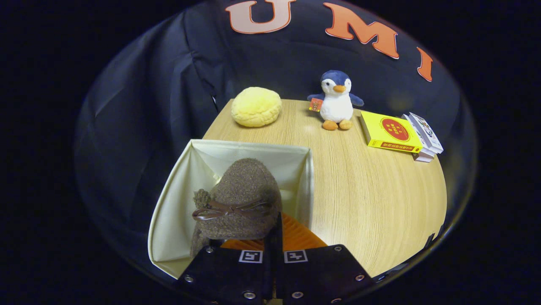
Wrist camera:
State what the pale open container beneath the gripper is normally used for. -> It is normally used for holding or storing things.
Check which of the surface at <282, 59> and the round yellow cushion @ <255, 106> is farther from the camera. Use a full sentence. -> As for the surface at <282, 59> and the round yellow cushion @ <255, 106>, the farther away is the surface at <282, 59>.
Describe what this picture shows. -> A gripper holds a fuzzy brown object over a pale bin on a wooden table, with a plush penguin, a fluffy yellow object and some book-like items nearby and large orange letters on a dark backdrop.
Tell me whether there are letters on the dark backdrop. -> Yes, there are large orange letters on the dark backdrop.
Give me the depth of the wooden table @ <372, 191>. Use a full sentence. -> The camera is separated from the wooden table @ <372, 191> by 30.2 centimeters.
